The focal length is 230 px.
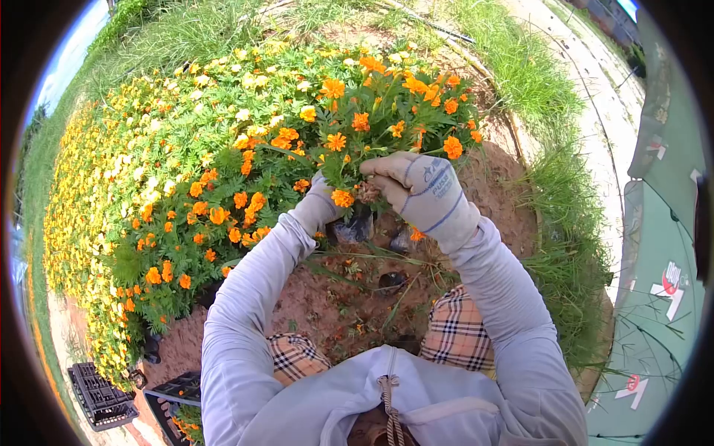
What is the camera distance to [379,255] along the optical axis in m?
0.67

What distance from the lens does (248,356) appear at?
0.22 metres

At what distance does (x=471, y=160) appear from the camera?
75.2 cm

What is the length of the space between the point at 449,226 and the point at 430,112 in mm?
353

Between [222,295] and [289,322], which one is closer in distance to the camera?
[222,295]

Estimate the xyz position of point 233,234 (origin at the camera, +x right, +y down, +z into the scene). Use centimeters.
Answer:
(-28.9, 1.3, 46.2)

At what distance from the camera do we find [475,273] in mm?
233

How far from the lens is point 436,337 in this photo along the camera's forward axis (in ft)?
1.19

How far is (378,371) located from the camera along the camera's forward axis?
0.866ft

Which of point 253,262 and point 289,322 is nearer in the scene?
point 253,262

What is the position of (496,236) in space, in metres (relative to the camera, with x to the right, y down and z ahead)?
(0.149, 0.008, 0.221)

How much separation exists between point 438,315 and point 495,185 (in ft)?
2.00

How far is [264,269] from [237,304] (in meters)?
0.06

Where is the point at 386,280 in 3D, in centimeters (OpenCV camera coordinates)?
(7.0, 14.6, 63.4)

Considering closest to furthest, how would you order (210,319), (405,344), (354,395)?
(354,395)
(210,319)
(405,344)

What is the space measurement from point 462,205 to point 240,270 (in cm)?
29.2

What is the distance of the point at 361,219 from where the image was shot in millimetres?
370

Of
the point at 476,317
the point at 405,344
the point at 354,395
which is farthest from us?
the point at 405,344

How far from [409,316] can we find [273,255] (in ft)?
1.64

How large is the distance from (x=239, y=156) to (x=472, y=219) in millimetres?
472

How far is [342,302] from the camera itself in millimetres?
654

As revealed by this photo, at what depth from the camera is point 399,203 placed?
0.767ft

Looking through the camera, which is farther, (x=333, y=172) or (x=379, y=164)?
(x=333, y=172)
